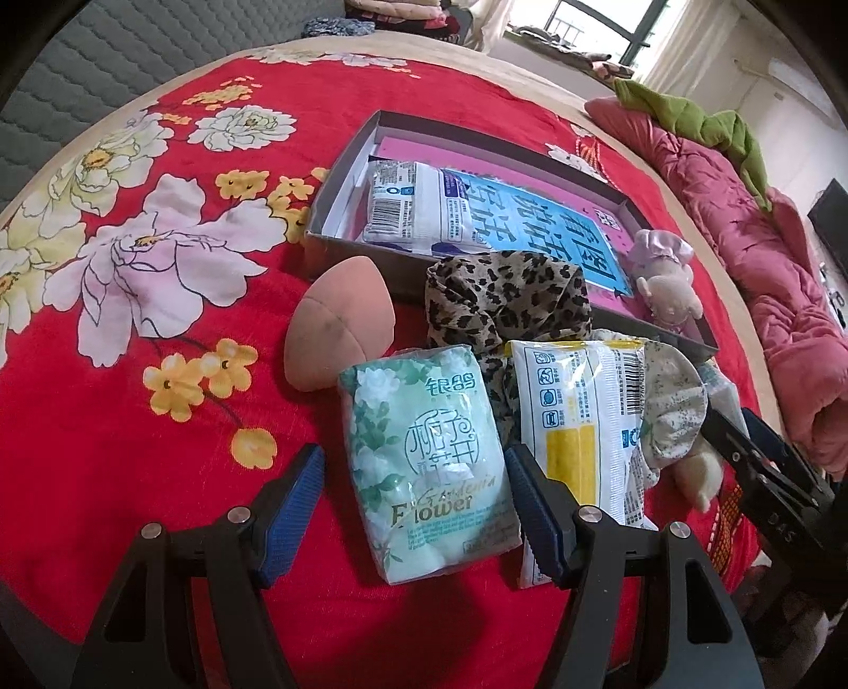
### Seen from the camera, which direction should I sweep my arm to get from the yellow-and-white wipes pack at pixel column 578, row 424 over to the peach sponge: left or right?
Left

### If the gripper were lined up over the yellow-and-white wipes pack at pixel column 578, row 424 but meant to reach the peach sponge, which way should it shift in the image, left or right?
Left

